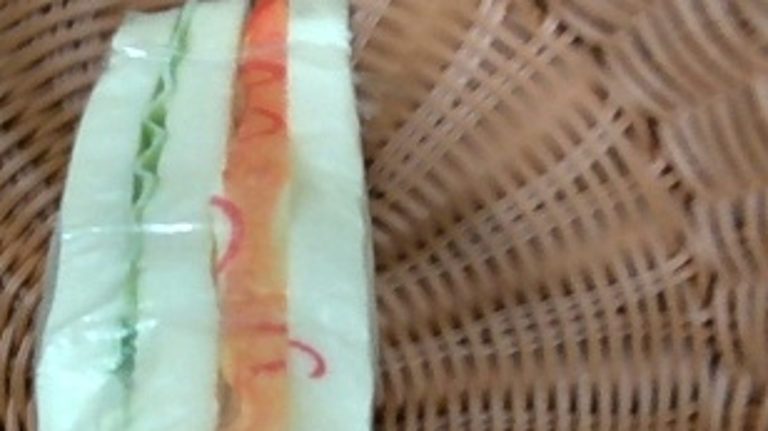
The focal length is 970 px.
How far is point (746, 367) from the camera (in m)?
0.21
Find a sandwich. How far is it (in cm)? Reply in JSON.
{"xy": [210, 429], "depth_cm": 13.3}
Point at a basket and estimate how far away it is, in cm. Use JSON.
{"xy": [672, 307], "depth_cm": 21.2}
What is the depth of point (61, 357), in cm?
14.3
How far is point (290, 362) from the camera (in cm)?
14.0
